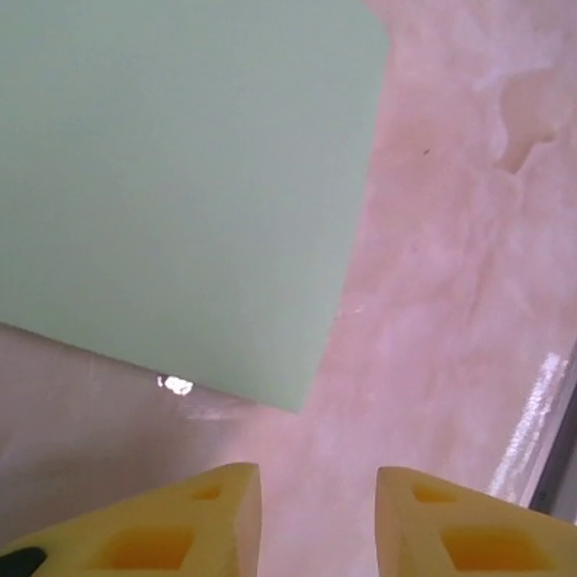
Input: What's the approach-axis offset to the light green paper near (115, 125) from the fingertips? Give it in centimetres.
Output: Approx. 3.3 cm.
Input: Based on the wrist camera, what up or down move of the end effector aligns it with the light green paper near (115, 125)? Give it in centimetres.
Output: Up: 5.3 cm.
Input: For alignment with the light green paper near (115, 125), what lateral step should the arm take? Give it in centimetres.
Output: Left: 3.6 cm.
